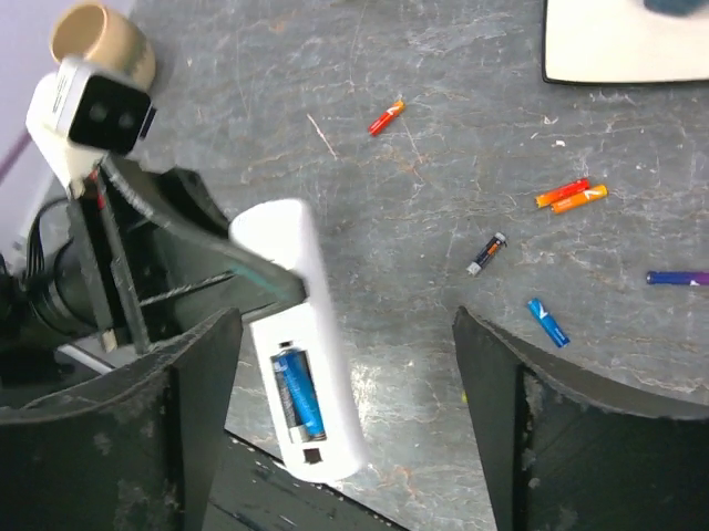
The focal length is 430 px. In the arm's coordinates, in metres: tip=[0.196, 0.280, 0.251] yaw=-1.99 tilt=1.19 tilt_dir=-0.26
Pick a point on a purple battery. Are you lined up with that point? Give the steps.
Purple battery: at (677, 278)
Where the gripper would land, going straight down: (451, 358)
Offset right in the image ≈ 0.172 m
Offset up in the image ≈ 0.052 m
Image right, in the arm's axes = (cos(yaw), sin(yaw)) = (cos(-1.99), sin(-1.99)) = (-0.407, -0.913)
Image up, in the arm's axes = (-sin(yaw), cos(yaw)) = (0.913, -0.407)
Move = offset right * image right + offset up * image up = 0.172 * (-0.407, -0.913) + 0.052 * (0.913, -0.407) = (-0.023, -0.178) m
New position = tip + move = (0.196, 0.280) + (-0.023, -0.178) = (0.173, 0.102) m
Distance to move = sqrt((-0.023)^2 + (-0.178)^2) = 0.179 m
Lined up (within 0.02 m)? 0.179 >= 0.02, so no
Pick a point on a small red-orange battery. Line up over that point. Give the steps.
Small red-orange battery: at (387, 116)
Where the gripper would land, going straight down: (451, 358)
Offset right in the image ≈ -0.042 m
Offset up in the image ≈ 0.237 m
Image right, in the arm's axes = (cos(yaw), sin(yaw)) = (cos(-1.99), sin(-1.99)) = (-0.407, -0.913)
Image up, in the arm's axes = (-sin(yaw), cos(yaw)) = (0.913, -0.407)
Move = offset right * image right + offset up * image up = -0.042 * (-0.407, -0.913) + 0.237 * (0.913, -0.407) = (0.233, -0.058) m
New position = tip + move = (0.196, 0.280) + (0.233, -0.058) = (0.429, 0.222) m
Distance to move = sqrt(0.233^2 + (-0.058)^2) = 0.240 m
Lined up to begin with (within 0.02 m)? 0.240 >= 0.02, so no
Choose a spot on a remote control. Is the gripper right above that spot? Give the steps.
Remote control: at (330, 345)
Where the gripper would land, going straight down: (451, 358)
Offset right in the image ≈ -0.031 m
Offset up in the image ≈ -0.003 m
Image right, in the arm's axes = (cos(yaw), sin(yaw)) = (cos(-1.99), sin(-1.99)) = (-0.407, -0.913)
Image up, in the arm's axes = (-sin(yaw), cos(yaw)) = (0.913, -0.407)
Move = offset right * image right + offset up * image up = -0.031 * (-0.407, -0.913) + (-0.003) * (0.913, -0.407) = (0.010, 0.030) m
New position = tip + move = (0.196, 0.280) + (0.010, 0.030) = (0.206, 0.310) m
Distance to move = sqrt(0.010^2 + 0.030^2) = 0.032 m
Lined up (within 0.02 m)? 0.032 >= 0.02, so no
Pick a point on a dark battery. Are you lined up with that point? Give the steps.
Dark battery: at (486, 252)
Where the gripper would land, going straight down: (451, 358)
Offset right in the image ≈ 0.038 m
Offset up in the image ≈ 0.087 m
Image right, in the arm's axes = (cos(yaw), sin(yaw)) = (cos(-1.99), sin(-1.99)) = (-0.407, -0.913)
Image up, in the arm's axes = (-sin(yaw), cos(yaw)) = (0.913, -0.407)
Move = offset right * image right + offset up * image up = 0.038 * (-0.407, -0.913) + 0.087 * (0.913, -0.407) = (0.064, -0.070) m
New position = tip + move = (0.196, 0.280) + (0.064, -0.070) = (0.260, 0.210) m
Distance to move = sqrt(0.064^2 + (-0.070)^2) = 0.095 m
Lined up (within 0.02 m)? 0.095 >= 0.02, so no
